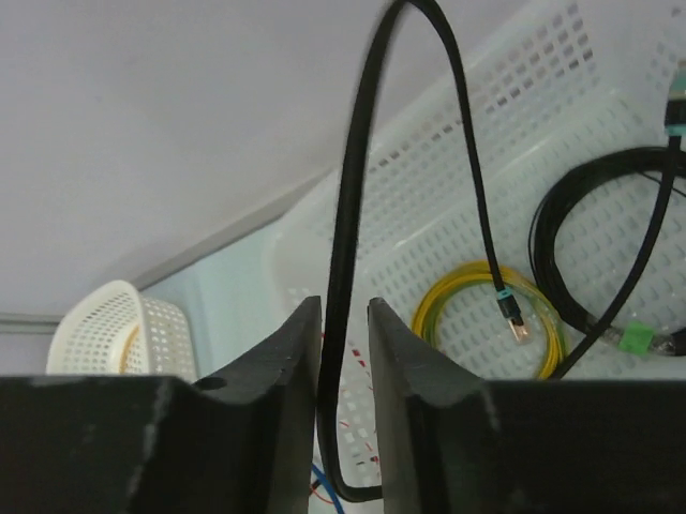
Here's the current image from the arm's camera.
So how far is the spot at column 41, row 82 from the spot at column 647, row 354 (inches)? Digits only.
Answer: 18.2
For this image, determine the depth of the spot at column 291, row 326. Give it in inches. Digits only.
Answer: 4.4
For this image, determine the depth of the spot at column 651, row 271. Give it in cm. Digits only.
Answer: 28.5
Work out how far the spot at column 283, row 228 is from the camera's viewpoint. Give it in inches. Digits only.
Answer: 13.9
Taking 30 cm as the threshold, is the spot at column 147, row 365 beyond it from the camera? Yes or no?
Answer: Yes.
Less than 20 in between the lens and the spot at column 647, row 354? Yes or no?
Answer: Yes.
